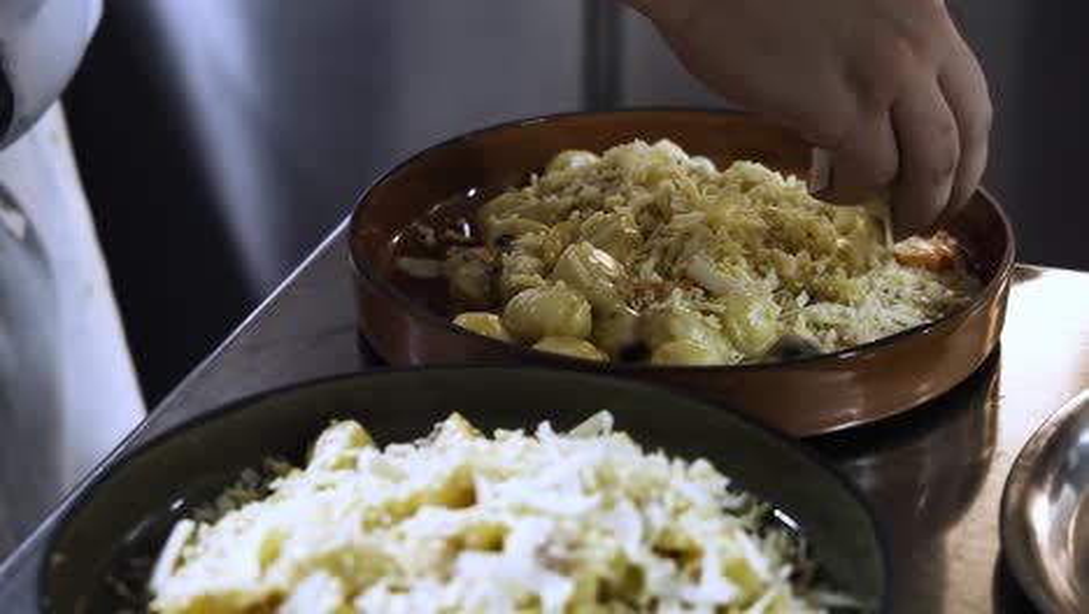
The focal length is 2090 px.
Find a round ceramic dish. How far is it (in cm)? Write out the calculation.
Location: (741, 384)
Endpoints: (359, 212), (997, 338)
Apparent size = sqrt((997 - 359)^2 + (338 - 212)^2) = 650 px
Real size: about 24.7 cm
Depth = focal length * real size / apparent size = 2090 * 24.7 / 650 = 79.4 cm
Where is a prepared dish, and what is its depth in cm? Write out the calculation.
Location: (687, 266)
Endpoints: (399, 261), (976, 280)
Apparent size = sqrt((976 - 399)^2 + (280 - 261)^2) = 577 px
Real size: about 23.1 cm
Depth = focal length * real size / apparent size = 2090 * 23.1 / 577 = 83.7 cm
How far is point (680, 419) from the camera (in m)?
0.672
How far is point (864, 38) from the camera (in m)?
0.774
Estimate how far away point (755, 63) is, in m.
0.782
